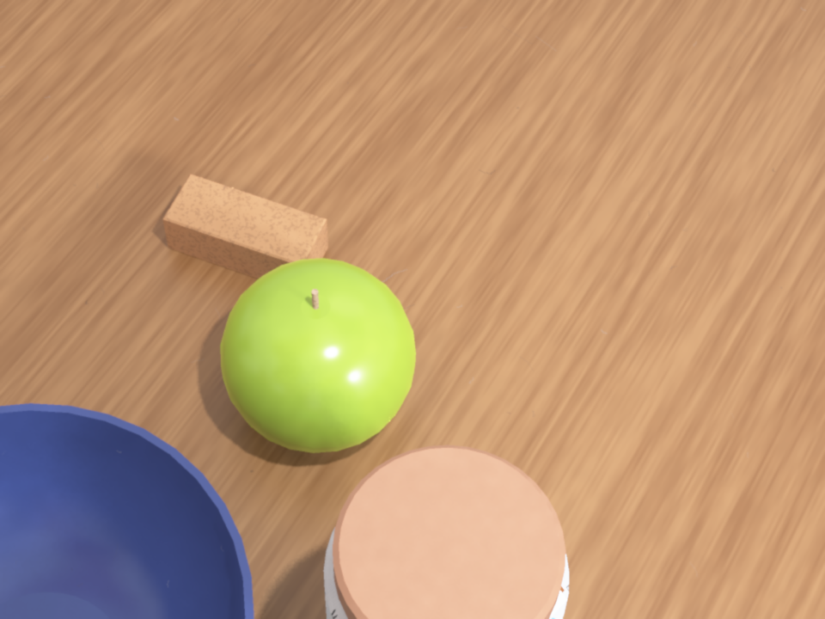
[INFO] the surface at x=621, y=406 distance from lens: 61 centimetres
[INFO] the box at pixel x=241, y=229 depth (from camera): 62 centimetres
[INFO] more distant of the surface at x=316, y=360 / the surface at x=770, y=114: the surface at x=770, y=114
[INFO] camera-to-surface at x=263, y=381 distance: 54 centimetres
